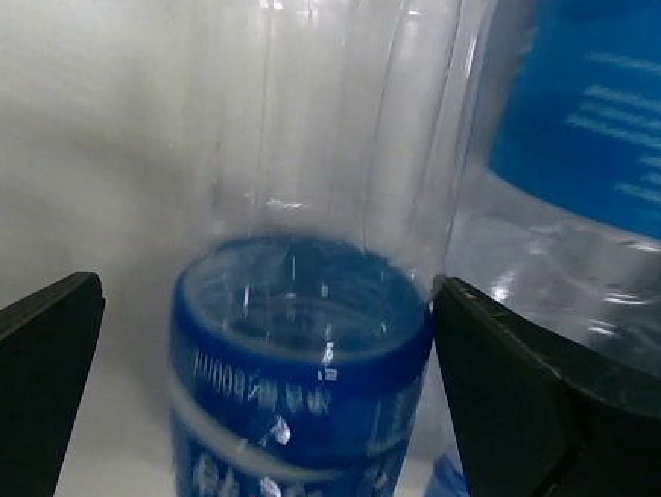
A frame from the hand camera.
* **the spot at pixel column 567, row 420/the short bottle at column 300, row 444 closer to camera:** the spot at pixel column 567, row 420
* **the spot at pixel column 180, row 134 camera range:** 15.5 centimetres
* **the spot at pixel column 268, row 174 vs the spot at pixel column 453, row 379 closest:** the spot at pixel column 453, row 379
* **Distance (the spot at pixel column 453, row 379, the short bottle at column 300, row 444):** 3.8 centimetres
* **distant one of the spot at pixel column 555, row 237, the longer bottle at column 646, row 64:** the spot at pixel column 555, row 237
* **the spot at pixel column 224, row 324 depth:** 12.1 centimetres
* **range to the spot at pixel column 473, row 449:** 12.2 centimetres
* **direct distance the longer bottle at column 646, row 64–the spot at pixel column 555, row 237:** 8.5 centimetres
